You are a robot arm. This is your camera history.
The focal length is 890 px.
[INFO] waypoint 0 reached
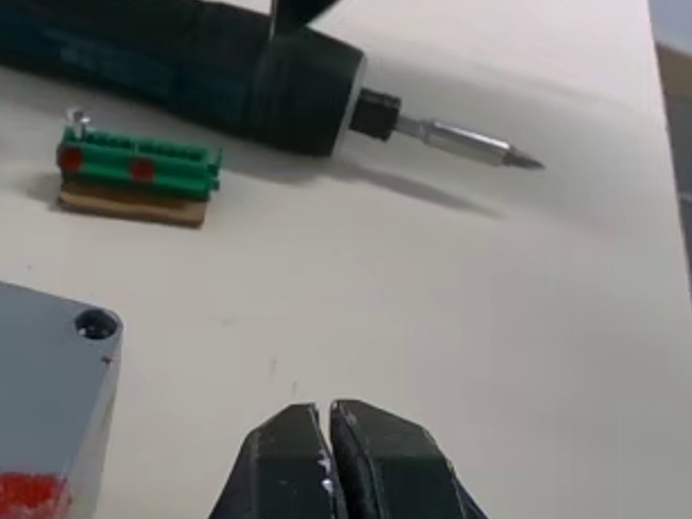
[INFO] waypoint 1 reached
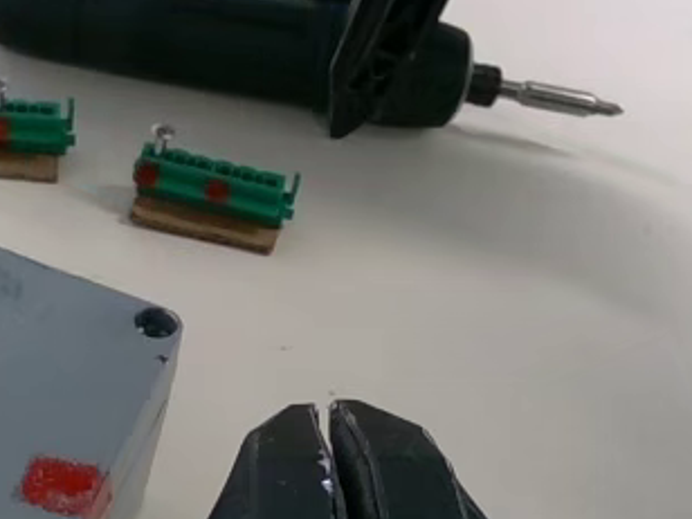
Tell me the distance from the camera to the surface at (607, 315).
29.5 centimeters, roughly.
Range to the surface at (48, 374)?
14.3 centimeters, roughly.
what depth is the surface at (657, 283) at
Looks like 31.6 centimeters.
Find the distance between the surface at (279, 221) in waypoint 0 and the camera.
I'd say 28.4 centimeters.
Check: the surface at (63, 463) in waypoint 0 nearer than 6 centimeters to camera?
no
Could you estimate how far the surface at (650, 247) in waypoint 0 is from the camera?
Maybe 32.6 centimeters.
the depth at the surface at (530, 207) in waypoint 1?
Depth: 32.7 centimeters.
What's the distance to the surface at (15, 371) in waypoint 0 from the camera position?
Looks like 14.8 centimeters.
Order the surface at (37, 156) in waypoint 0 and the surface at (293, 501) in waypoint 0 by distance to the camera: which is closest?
Closer: the surface at (293, 501) in waypoint 0
